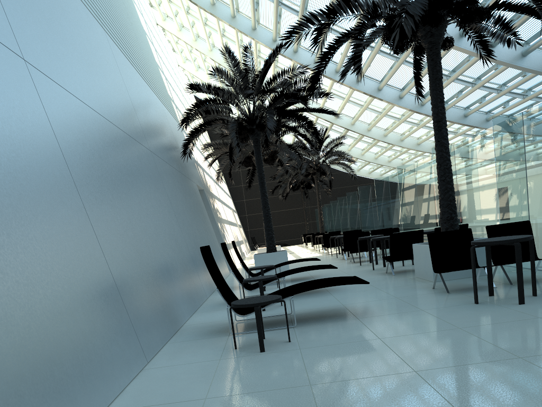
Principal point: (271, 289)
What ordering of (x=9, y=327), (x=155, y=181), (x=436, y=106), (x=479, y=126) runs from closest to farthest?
(x=9, y=327)
(x=436, y=106)
(x=155, y=181)
(x=479, y=126)

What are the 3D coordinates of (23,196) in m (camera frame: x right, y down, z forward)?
(-1.91, -0.72, 3.55)

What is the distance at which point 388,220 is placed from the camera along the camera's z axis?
1633 centimetres

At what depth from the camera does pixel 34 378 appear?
2.87m

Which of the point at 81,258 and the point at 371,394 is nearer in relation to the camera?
the point at 371,394

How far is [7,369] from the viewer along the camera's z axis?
8.70 ft

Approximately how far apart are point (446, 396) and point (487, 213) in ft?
24.4

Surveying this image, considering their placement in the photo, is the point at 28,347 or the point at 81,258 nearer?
the point at 28,347

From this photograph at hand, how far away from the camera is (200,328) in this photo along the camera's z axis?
21.5ft

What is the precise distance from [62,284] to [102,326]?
62cm

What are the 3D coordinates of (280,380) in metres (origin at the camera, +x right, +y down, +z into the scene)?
(0.08, 0.75, 3.80)

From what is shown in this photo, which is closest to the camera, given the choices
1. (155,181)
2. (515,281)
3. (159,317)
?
(159,317)

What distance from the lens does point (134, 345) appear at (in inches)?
186

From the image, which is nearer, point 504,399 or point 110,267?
point 504,399

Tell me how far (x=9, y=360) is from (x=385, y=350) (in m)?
3.02

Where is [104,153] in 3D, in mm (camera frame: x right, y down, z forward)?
(-2219, -1805, 6153)

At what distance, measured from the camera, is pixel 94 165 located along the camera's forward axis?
556 centimetres

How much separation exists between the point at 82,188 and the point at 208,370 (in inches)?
92.7

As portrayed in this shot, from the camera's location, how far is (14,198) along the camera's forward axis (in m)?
3.41

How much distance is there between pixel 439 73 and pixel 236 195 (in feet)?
101

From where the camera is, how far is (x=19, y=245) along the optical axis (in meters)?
3.25

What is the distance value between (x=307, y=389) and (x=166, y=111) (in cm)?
1348

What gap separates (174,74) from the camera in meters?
24.5
